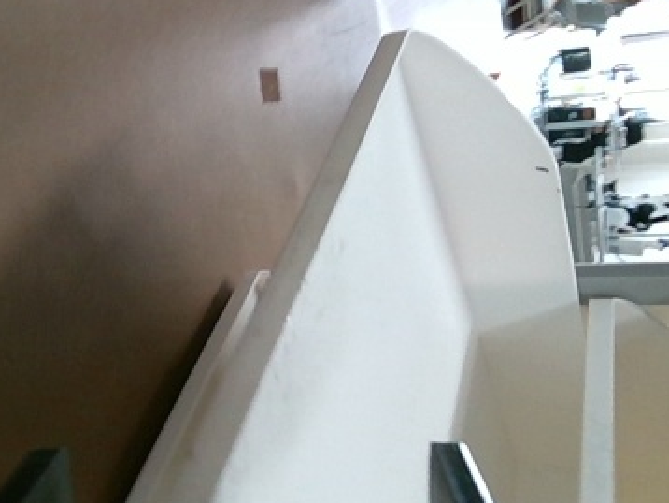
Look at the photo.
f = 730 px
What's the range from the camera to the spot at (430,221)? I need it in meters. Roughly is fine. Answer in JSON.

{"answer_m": 0.36}

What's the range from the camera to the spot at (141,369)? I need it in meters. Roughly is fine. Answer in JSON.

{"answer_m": 0.37}

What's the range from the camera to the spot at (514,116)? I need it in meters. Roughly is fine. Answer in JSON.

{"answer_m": 0.33}

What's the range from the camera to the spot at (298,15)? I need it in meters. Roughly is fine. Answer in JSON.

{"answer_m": 0.55}

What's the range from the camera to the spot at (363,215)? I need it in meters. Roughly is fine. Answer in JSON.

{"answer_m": 0.28}

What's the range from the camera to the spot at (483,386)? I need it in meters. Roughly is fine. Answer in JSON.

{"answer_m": 0.41}

